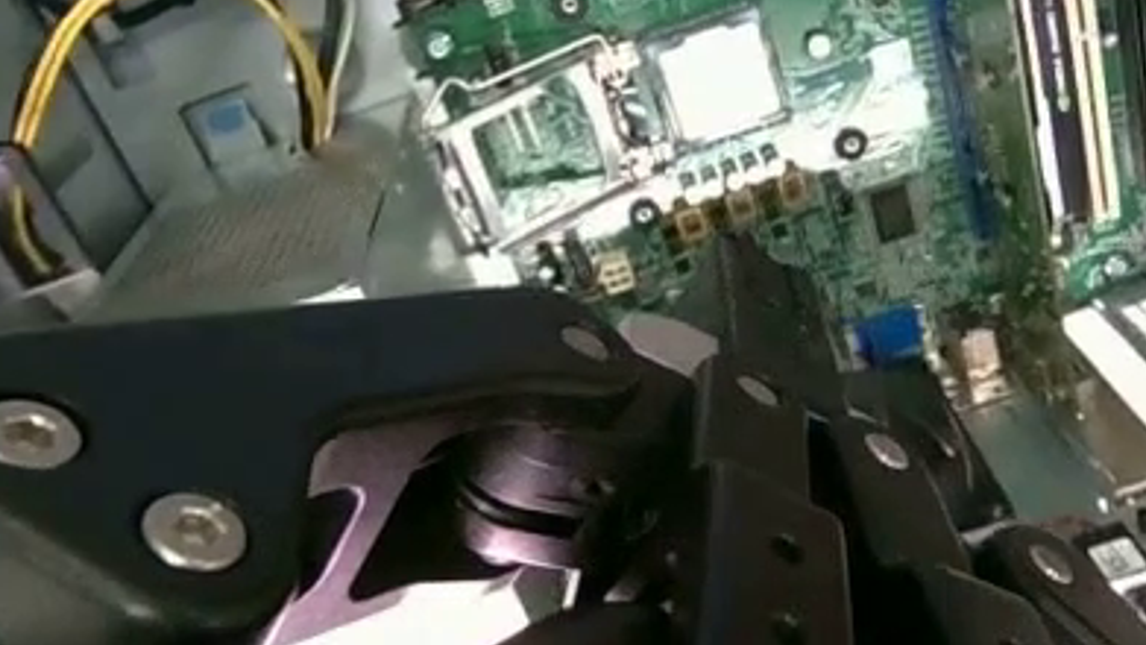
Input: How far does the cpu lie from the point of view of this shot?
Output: About 376 millimeters
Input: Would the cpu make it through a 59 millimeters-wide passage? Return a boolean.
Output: True
